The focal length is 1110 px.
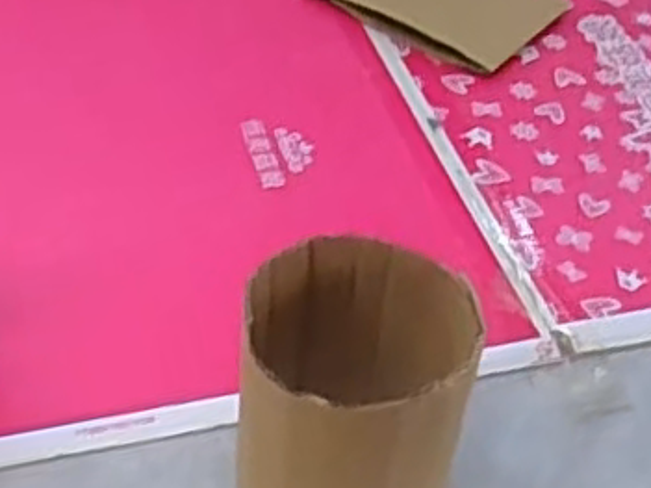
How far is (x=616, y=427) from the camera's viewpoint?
500 mm

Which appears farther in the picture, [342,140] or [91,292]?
[342,140]

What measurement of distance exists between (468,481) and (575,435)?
5.8cm

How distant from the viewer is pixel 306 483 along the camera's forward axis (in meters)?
0.385

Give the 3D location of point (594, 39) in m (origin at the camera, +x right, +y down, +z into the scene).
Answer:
(0.181, -0.137, 0.745)

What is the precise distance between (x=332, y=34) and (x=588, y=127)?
0.569 feet

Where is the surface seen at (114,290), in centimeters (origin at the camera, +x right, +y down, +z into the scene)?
(-10.1, 2.2, 53.5)

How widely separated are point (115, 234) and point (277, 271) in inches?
6.66

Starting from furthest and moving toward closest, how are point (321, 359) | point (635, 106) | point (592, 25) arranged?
point (592, 25) → point (635, 106) → point (321, 359)

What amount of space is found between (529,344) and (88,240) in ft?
0.733

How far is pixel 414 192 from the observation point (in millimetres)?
608

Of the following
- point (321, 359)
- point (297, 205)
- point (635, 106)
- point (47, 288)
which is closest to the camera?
point (321, 359)

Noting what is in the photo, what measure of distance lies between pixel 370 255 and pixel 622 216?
0.238 m

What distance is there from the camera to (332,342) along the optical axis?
0.452m

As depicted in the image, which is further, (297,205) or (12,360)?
(297,205)

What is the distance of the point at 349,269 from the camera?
42.7 cm

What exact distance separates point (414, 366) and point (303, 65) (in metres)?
0.297

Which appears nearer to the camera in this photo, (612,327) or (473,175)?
(612,327)

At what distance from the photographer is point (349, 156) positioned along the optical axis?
0.627 m

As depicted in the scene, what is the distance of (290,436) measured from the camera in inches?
14.68

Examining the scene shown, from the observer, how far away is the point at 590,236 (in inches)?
23.37

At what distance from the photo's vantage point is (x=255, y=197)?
1.956 ft

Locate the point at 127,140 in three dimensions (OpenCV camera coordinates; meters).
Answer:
(-0.109, -0.057, 0.616)
